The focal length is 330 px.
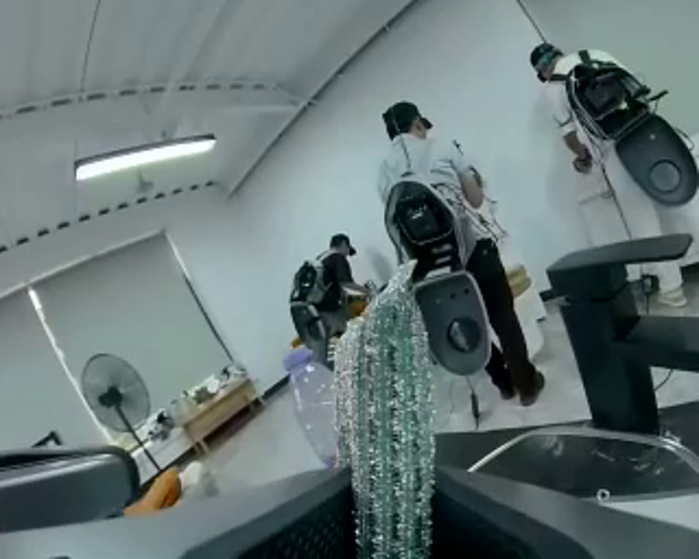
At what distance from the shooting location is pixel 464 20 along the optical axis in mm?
2130

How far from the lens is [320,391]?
328 millimetres

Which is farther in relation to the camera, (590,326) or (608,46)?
(608,46)

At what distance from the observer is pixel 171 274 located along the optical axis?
392.8 centimetres

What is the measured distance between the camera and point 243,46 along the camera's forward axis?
2.240 m

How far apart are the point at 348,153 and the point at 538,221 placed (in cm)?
186.4

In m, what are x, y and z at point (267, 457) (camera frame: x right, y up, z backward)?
(-0.691, -1.420, -2.439)

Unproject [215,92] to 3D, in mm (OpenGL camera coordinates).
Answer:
(-1141, 1555, -2538)

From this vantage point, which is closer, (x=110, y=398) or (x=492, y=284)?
(x=492, y=284)

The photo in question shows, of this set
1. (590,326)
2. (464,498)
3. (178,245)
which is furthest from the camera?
(178,245)

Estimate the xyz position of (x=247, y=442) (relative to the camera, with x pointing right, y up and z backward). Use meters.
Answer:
(-1.003, -1.532, -2.913)

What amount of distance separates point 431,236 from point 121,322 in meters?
3.662

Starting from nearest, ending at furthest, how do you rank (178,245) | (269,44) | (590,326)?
(590,326) < (269,44) < (178,245)

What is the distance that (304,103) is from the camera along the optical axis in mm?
3114

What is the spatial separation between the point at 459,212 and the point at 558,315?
1.388m

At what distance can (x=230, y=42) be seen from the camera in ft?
7.001

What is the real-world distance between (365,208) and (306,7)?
5.891 ft

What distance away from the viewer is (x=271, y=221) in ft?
13.452

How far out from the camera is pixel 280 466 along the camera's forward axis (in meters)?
2.228

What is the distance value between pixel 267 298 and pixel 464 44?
3.655m

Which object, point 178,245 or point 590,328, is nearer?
point 590,328

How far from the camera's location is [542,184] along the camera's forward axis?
2.180 meters

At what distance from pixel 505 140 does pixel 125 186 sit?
362.1cm
